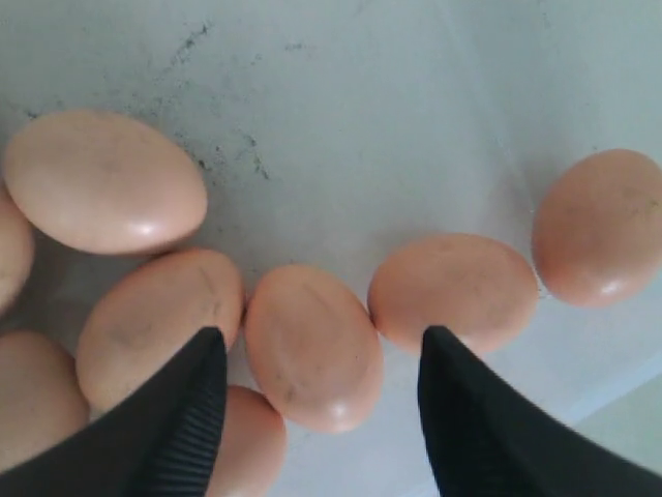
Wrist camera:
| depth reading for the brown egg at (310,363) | 15.7 centimeters |
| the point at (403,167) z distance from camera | 20.0 centimeters |
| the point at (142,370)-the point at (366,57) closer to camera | The point at (142,370) |
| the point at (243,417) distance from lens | 16.4 centimeters |
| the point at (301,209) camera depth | 19.3 centimeters |
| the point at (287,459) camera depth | 19.6 centimeters |
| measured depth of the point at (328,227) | 19.5 centimeters |
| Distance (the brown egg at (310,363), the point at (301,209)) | 6.1 centimeters |
